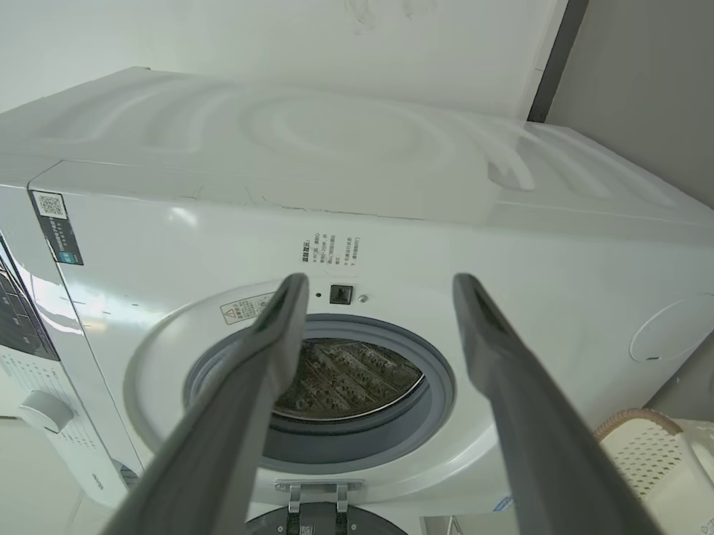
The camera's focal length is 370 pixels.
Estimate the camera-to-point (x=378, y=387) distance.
67.5 centimeters
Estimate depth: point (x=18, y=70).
77.0 centimeters
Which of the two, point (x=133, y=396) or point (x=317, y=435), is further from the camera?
point (x=317, y=435)
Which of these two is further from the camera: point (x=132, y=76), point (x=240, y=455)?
point (x=132, y=76)
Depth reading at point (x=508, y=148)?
55.4 centimeters
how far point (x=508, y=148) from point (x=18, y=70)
100.7 centimeters
